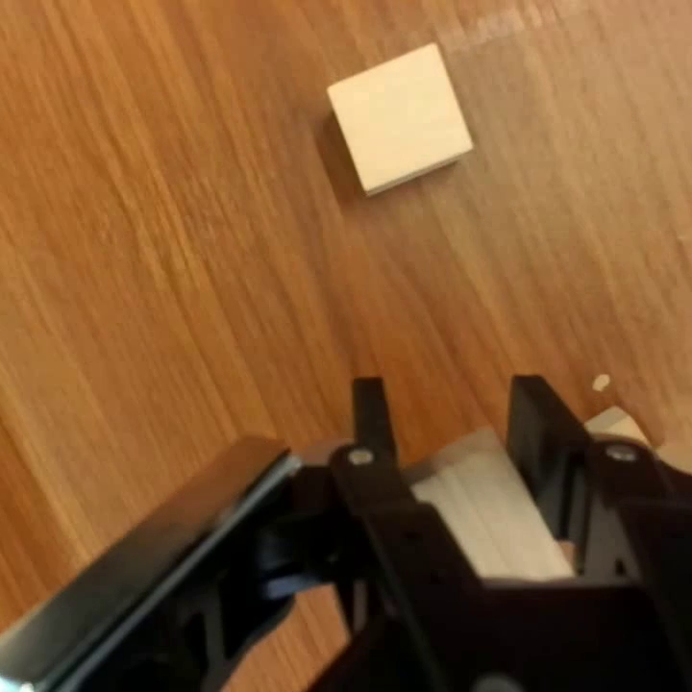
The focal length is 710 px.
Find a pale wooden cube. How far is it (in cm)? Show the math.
Location: (396, 102)
Endpoints: (346, 141), (456, 97)
Apparent size = √((456 - 346)² + (141 - 97)²) = 118 px
Real size ≈ 3.1 cm
Distance from the camera = focal length · real size / apparent size = 710 · 3.1 / 118 = 18.7 cm
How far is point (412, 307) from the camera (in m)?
0.227
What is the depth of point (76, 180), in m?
0.233
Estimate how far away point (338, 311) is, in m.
0.230
